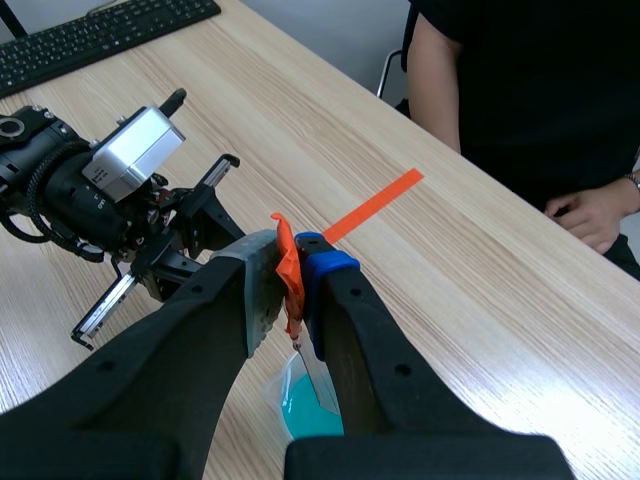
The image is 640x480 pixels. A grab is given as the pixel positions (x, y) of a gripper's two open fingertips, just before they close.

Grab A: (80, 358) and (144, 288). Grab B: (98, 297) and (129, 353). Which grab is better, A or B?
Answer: B

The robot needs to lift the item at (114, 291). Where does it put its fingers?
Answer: [[83, 303], [146, 342]]

